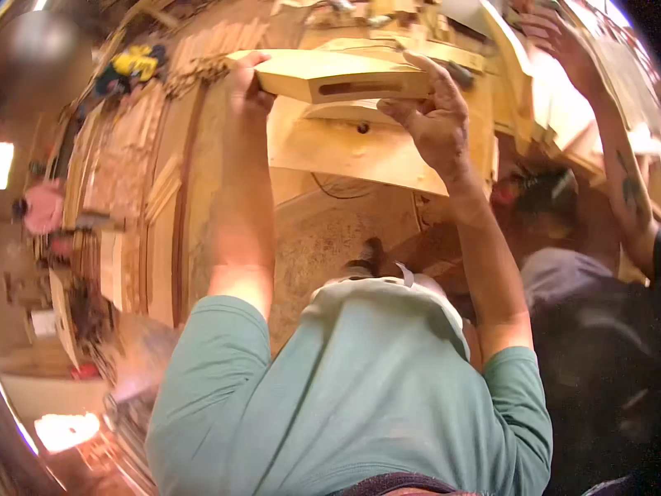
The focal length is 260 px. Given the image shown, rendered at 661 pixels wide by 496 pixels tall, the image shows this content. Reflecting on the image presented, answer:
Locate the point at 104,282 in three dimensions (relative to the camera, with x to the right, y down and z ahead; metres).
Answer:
(-2.226, 0.343, 1.755)

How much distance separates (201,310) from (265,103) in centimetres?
28.4

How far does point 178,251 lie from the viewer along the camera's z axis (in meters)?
1.668

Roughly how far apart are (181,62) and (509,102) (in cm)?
257.4

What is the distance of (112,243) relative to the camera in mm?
1668

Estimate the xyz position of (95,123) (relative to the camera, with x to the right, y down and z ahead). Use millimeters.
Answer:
(-2499, -1388, 1591)

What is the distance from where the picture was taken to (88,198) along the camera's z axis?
4.361 feet

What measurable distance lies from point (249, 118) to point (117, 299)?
229.9 cm

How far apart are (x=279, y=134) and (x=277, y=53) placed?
38.8 cm

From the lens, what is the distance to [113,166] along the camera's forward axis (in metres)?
1.444

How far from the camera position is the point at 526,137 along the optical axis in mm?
468

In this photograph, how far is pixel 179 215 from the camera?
5.614 feet

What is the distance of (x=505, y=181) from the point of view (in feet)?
2.902

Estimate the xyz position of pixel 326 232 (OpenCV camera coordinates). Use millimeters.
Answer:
(-20, -87, 1453)

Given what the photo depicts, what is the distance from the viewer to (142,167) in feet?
5.650

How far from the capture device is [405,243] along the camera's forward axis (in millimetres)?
1373

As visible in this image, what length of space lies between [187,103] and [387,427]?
2.499 metres
